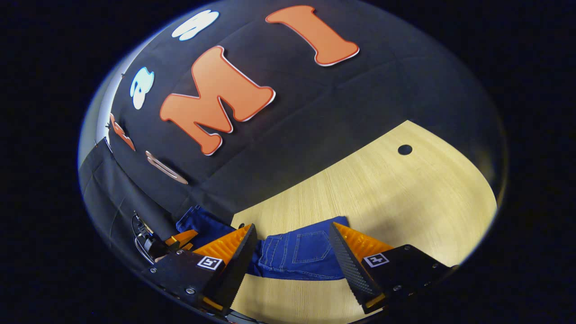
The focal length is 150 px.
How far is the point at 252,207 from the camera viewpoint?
73.3 centimetres

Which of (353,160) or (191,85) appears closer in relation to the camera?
(191,85)

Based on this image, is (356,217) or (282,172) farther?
(282,172)

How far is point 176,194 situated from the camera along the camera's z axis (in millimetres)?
639

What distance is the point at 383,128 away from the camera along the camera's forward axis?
18.13 inches

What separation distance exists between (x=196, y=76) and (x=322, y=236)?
0.659 meters

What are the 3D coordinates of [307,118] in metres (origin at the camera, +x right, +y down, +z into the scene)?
(0.062, -0.171, 0.439)

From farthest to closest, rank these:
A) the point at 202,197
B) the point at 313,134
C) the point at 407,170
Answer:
the point at 202,197
the point at 313,134
the point at 407,170

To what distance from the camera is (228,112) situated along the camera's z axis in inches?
16.01

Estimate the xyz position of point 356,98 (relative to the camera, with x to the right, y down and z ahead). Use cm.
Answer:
(22.5, -25.1, 39.0)

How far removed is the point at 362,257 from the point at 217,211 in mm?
852

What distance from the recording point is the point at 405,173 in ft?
1.043

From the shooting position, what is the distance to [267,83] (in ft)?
1.169

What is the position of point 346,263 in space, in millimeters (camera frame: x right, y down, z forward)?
(44, 85, 79)

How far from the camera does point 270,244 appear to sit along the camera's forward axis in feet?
1.298

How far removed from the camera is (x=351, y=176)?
1.507 ft

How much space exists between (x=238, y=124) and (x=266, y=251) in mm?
474

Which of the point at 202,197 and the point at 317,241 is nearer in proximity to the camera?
the point at 317,241

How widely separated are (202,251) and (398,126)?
0.684 m

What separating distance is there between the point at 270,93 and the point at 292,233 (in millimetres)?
477

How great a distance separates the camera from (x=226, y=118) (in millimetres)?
418

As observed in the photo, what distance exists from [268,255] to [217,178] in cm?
42.4

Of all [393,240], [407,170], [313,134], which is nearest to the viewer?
[393,240]
